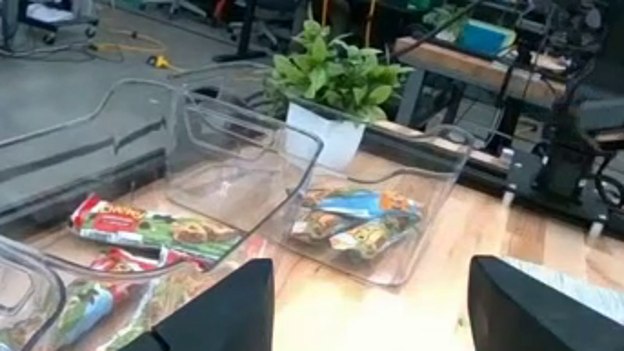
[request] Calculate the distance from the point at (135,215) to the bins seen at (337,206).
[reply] ~0.179 m
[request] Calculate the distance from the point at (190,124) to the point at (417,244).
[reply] ~0.254 m
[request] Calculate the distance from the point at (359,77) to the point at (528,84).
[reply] ~1.556 m
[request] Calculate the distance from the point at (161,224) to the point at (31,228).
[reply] ~0.091 m
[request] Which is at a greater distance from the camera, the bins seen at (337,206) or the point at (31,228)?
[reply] Looks like the bins seen at (337,206).
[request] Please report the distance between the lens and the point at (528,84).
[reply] Maybe 1.997 m.
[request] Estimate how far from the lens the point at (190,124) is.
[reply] Looks like 0.596 m.
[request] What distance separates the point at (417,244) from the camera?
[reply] The point at (417,244) sits about 0.549 m away.
